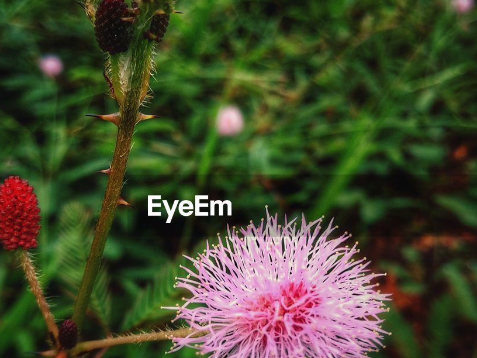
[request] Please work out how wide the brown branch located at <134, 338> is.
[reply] 1 millimeter.
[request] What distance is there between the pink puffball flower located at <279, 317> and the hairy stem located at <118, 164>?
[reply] 26 millimeters.
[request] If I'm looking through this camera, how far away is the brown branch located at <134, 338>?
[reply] 47 millimeters.
